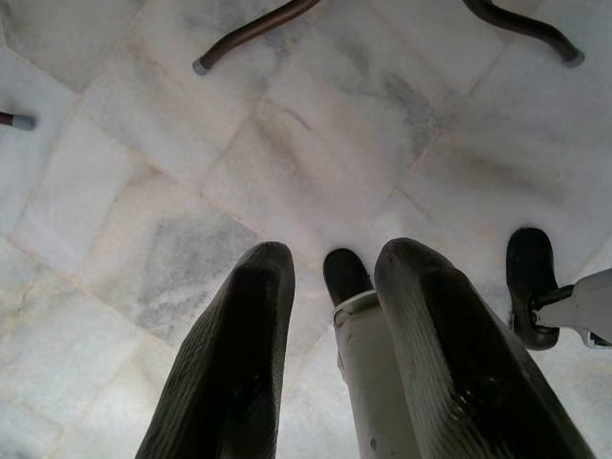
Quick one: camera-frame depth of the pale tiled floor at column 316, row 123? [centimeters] 66.4cm
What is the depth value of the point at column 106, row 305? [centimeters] 68.9cm
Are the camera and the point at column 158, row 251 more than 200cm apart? nope
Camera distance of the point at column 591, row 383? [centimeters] 64.1cm
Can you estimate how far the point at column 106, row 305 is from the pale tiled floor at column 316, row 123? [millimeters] 486mm
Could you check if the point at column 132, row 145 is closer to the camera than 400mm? nope
